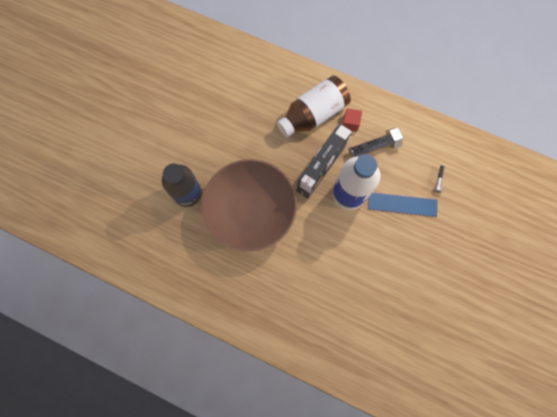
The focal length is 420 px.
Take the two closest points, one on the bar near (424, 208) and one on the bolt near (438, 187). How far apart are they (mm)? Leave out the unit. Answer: 12
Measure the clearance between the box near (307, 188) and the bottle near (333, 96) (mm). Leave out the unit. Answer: 29
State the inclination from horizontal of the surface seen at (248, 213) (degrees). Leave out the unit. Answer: 0
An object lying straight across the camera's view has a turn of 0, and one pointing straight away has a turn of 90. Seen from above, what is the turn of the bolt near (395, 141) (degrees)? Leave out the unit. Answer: 20
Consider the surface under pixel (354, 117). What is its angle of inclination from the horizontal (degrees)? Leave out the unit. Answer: 0
